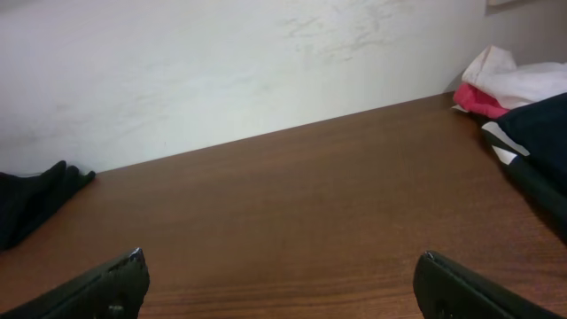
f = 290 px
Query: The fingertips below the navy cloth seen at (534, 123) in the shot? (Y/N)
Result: Y
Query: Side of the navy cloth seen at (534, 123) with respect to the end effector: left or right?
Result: right
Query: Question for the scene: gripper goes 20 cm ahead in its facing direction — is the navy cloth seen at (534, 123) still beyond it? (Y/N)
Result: Y
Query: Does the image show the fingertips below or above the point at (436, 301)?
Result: above
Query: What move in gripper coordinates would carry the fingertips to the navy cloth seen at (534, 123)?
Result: right: 30.2 cm, down: 3.2 cm and forward: 25.8 cm
